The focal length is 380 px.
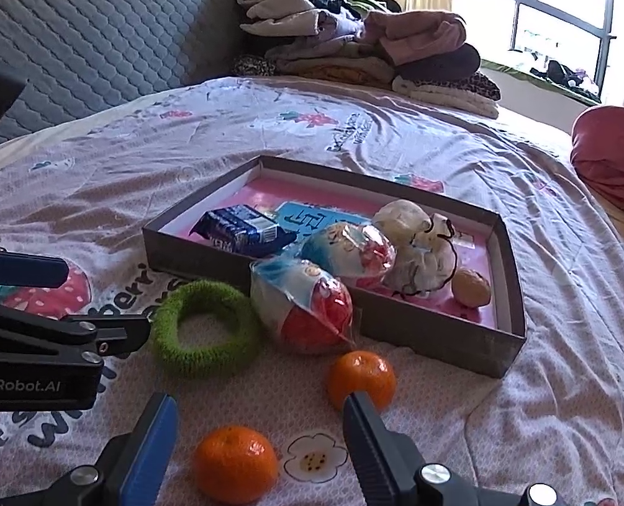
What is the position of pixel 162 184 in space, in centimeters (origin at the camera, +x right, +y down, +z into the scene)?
(-17.4, -8.6, 42.6)

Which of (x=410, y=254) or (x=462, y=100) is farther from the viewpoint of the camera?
(x=462, y=100)

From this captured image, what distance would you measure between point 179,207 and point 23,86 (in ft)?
0.86

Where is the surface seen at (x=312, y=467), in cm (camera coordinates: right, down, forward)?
(0.3, 11.0, 17.4)

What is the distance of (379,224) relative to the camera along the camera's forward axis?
1.069 feet

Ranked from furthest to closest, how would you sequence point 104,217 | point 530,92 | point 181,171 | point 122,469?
point 530,92
point 181,171
point 104,217
point 122,469

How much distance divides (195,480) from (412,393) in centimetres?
13.6

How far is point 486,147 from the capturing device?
2.393ft

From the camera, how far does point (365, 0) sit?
1.67m

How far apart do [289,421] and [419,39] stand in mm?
1309

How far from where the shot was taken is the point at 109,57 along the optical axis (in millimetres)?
816

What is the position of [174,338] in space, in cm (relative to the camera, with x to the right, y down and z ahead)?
(-8.0, 4.9, 20.8)

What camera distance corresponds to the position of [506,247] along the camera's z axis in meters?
0.35

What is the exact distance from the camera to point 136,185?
1.352 feet

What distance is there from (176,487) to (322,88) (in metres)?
1.00

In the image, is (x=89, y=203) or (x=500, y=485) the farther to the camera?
(x=89, y=203)

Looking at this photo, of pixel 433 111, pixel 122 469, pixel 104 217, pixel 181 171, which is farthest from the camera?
pixel 433 111

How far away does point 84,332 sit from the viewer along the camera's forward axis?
0.400 ft

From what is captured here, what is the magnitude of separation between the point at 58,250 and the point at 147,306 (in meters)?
0.14

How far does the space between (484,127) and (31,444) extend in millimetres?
991

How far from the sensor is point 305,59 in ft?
4.31

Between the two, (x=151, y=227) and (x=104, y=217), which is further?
(x=104, y=217)

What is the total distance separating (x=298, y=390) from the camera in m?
0.21
